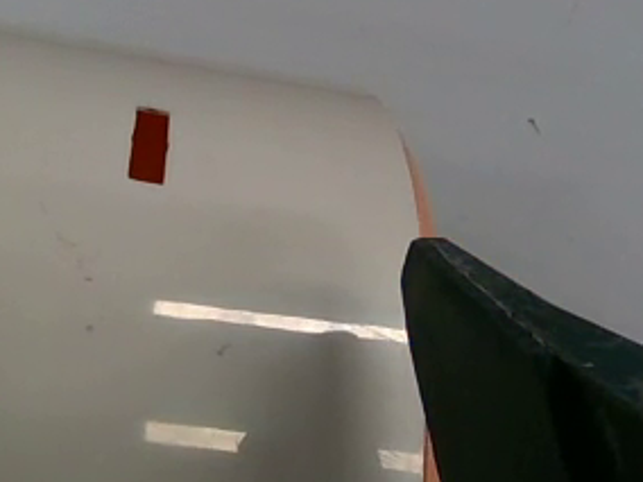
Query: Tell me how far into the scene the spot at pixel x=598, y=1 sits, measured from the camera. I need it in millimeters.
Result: Roughly 558 millimeters.
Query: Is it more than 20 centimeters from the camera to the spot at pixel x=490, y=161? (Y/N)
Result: Y.
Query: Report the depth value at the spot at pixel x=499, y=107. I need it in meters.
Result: Roughly 0.510 meters.
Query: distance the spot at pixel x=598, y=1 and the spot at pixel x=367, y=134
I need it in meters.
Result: Roughly 0.407 meters.
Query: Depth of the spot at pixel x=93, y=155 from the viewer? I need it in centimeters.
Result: Roughly 17.1 centimeters.
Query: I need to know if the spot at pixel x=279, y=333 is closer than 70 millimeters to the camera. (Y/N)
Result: N.
